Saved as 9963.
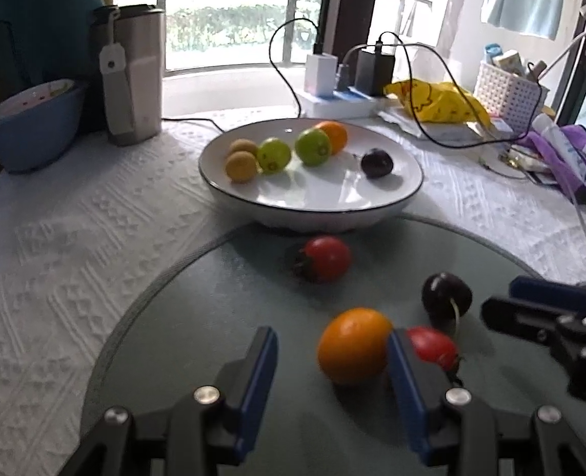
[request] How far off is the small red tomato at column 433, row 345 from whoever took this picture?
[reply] 118 mm
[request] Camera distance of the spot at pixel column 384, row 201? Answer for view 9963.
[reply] 231 mm
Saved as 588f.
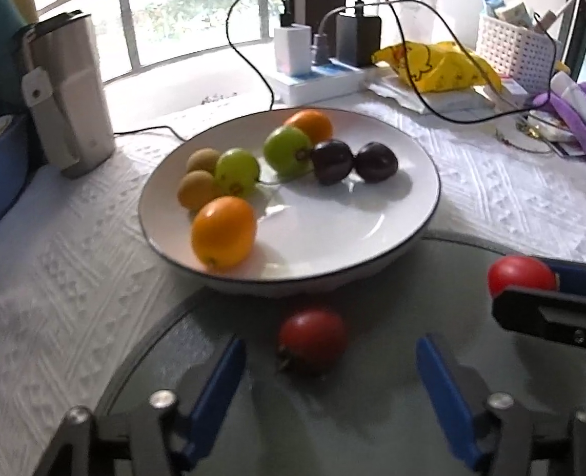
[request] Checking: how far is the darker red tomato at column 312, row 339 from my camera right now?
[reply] 108 mm
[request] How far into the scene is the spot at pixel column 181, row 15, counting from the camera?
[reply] 1345 mm
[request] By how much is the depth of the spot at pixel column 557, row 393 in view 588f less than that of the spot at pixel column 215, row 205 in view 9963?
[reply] 140 mm
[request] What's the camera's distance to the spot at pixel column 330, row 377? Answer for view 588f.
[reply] 120 mm
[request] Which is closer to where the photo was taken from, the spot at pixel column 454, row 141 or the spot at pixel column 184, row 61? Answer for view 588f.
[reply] the spot at pixel column 454, row 141
